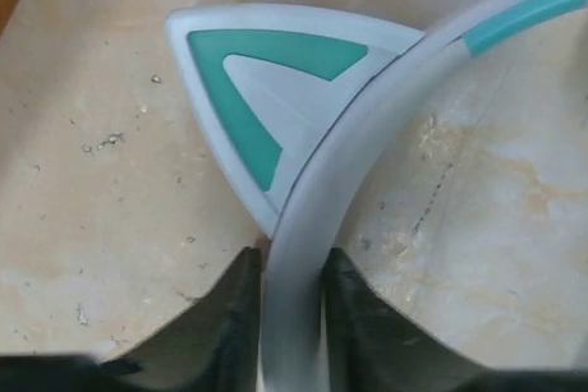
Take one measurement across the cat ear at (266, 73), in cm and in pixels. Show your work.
Real size ≈ 3.7 cm
Endpoints: (182, 10), (332, 124)
Apparent size = √((332 - 182)² + (124 - 10)²) = 188 px
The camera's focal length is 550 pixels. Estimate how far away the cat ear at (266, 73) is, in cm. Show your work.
Depth = focal length · real size / apparent size = 550 · 3.7 / 188 = 10.8 cm
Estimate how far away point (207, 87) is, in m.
0.112
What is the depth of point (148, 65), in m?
0.138
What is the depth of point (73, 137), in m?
0.143
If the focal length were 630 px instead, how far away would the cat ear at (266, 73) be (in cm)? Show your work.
Depth = focal length · real size / apparent size = 630 · 3.7 / 188 = 12.4 cm
